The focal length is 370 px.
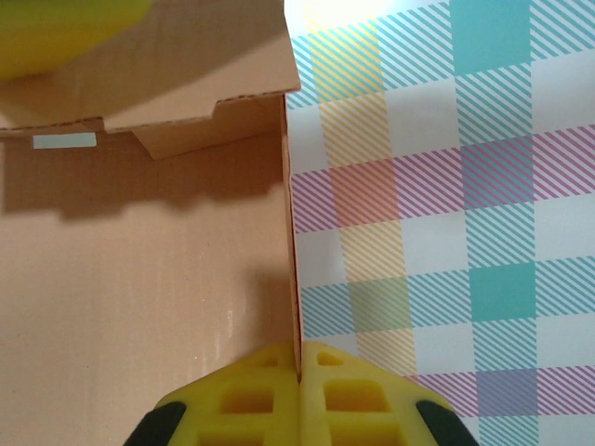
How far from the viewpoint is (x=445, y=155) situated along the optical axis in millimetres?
488

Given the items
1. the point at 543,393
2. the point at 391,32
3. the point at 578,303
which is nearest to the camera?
the point at 391,32

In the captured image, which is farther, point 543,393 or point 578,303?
point 543,393

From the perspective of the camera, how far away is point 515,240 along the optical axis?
0.506 meters

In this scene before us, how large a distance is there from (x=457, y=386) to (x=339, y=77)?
19.94 inches

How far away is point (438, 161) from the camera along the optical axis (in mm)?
491

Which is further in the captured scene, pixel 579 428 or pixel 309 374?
pixel 579 428

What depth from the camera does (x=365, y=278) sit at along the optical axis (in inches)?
21.64

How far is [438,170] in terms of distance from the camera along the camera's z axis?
49.4cm

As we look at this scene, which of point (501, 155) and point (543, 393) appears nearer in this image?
point (501, 155)

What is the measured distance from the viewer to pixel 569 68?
0.441 meters

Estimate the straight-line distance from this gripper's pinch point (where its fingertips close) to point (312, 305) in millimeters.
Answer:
489

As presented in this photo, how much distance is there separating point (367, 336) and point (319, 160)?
0.942 feet

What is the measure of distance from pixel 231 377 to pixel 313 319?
1.710 ft

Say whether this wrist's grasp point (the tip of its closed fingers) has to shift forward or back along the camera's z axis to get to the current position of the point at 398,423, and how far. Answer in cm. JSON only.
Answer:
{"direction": "back", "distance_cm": 3.5}

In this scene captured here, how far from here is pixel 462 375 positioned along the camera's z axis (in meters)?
0.575

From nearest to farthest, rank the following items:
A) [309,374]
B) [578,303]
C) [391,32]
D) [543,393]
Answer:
1. [309,374]
2. [391,32]
3. [578,303]
4. [543,393]

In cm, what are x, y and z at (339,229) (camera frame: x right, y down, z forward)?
(6.8, 0.7, 53.4)

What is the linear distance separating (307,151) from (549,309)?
0.420 m

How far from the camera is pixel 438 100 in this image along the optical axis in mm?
470

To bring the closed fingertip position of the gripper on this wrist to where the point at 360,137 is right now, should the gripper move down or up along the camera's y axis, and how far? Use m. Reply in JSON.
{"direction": "up", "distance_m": 0.153}

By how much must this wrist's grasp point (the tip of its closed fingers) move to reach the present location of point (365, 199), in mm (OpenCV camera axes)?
(101, -70, 424)

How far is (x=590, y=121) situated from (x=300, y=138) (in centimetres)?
36.6

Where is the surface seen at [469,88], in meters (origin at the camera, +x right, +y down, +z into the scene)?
(0.224, -0.173, 0.462)

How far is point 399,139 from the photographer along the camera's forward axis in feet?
1.607

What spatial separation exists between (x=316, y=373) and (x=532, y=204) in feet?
1.727

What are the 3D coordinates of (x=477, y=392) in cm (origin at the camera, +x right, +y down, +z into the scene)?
(29.5, 27.0, 58.0)
